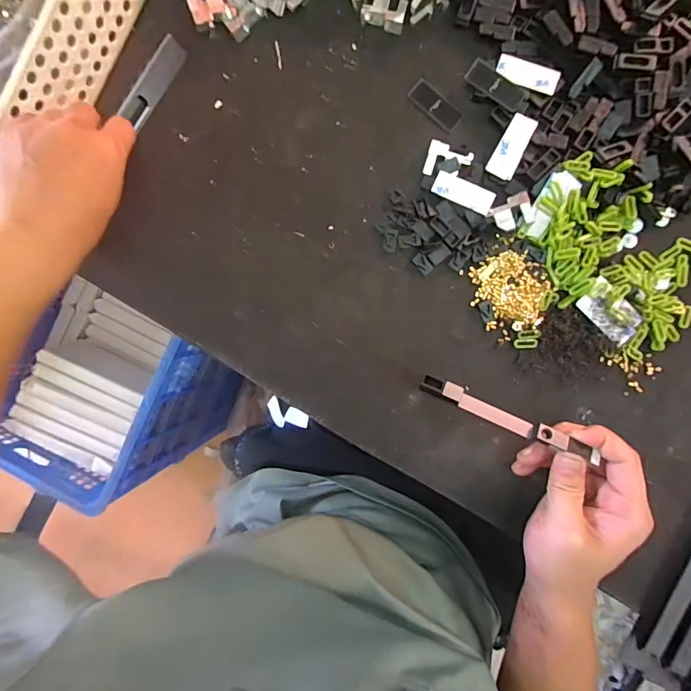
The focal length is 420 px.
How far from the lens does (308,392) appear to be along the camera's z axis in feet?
1.262

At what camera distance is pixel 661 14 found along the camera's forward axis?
1.048 ft

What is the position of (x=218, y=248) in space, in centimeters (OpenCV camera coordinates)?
(-11.7, -9.0, 38.8)

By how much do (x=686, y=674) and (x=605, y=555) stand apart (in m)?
0.169

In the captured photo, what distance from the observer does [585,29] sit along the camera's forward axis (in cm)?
33.3

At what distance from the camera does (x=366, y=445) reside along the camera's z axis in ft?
1.244

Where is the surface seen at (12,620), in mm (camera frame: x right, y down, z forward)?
(-179, 148, 225)

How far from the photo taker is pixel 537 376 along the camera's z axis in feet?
1.196

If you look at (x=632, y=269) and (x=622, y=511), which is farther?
(x=632, y=269)

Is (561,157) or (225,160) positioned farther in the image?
(225,160)

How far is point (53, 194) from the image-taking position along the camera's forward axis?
28.6 centimetres

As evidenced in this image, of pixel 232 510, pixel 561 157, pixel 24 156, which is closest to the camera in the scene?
pixel 24 156

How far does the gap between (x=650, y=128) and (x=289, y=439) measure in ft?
1.483

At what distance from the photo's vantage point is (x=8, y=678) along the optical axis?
19.0cm

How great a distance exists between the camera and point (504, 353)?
36.5 cm

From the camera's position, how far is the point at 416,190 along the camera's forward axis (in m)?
0.364

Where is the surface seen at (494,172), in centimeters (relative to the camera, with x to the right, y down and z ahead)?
(12.7, -14.7, 35.7)

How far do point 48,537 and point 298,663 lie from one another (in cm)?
114.2

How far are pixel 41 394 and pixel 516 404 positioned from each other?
2.446 ft

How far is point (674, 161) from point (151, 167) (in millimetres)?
444

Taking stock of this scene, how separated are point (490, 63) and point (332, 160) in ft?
0.496

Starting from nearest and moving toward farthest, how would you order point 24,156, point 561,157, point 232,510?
point 24,156 → point 561,157 → point 232,510
